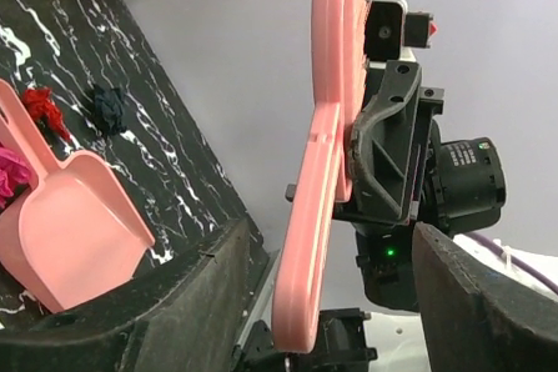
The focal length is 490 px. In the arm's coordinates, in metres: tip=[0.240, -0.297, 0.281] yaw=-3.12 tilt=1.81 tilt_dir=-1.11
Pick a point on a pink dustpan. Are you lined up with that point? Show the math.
Pink dustpan: pixel (71, 239)
Spot straight below the gripper: left of the picture
Gap right in the picture: about 0.006 m
Gap up in the picture: about 0.224 m
Picture right, in the arm's axes = (cos(yaw), sin(yaw)) = (cos(-3.12), sin(-3.12)) = (-1.000, -0.022)
Picture up, in the arm's axes = (-sin(yaw), cos(yaw)) = (0.022, -1.000)
Move = gap right * picture right + gap up * picture up = 0.006 * (-1.000, -0.022) + 0.224 * (0.022, -1.000) = (-0.001, -0.224) m
Target = tip + move = (0.240, -0.297) + (-0.001, -0.224) = (0.239, -0.521) m
Distance to move = sqrt((-0.001)^2 + (-0.224)^2) = 0.224 m
Lined up (within 0.02 m)? 0.224 >= 0.02, so no
